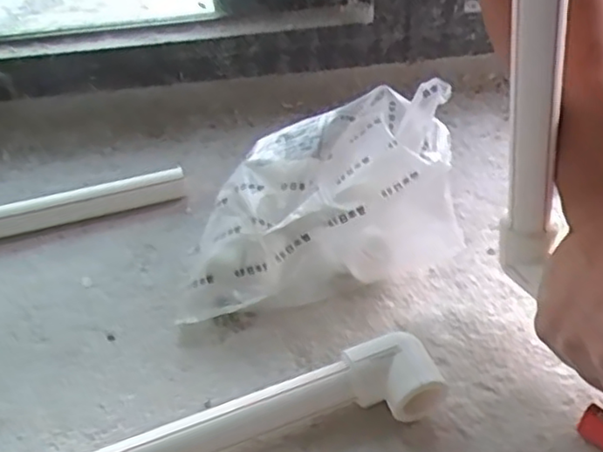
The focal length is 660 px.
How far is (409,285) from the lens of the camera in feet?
1.562

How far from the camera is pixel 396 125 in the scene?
475 mm

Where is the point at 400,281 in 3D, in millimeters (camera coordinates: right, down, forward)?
(71, 40, 479)

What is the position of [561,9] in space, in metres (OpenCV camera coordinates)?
(0.123, -0.102, 0.312)

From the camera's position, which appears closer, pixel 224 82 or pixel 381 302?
pixel 381 302

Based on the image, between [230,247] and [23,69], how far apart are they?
326 millimetres

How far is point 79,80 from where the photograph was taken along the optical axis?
0.645m

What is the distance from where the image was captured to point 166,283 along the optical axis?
50.1cm

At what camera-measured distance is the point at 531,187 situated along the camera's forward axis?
37.6 centimetres

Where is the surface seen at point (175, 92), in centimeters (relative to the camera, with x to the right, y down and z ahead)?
(-12.4, -13.1, 65.7)

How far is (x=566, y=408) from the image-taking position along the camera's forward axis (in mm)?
394

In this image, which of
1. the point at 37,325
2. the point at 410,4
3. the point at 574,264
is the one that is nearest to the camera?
the point at 574,264

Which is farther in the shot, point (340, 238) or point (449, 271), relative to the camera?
point (449, 271)

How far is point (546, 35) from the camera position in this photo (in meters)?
0.318

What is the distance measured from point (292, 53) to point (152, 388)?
355 mm

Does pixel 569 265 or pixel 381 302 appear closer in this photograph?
pixel 569 265

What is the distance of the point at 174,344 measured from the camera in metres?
0.453

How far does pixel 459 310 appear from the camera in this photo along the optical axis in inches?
17.92

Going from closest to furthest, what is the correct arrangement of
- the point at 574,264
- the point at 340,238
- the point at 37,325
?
the point at 574,264 < the point at 340,238 < the point at 37,325

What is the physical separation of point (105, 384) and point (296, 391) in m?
0.138

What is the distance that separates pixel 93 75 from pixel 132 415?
362mm

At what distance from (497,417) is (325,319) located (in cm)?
13.0

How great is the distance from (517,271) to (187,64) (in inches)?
15.11
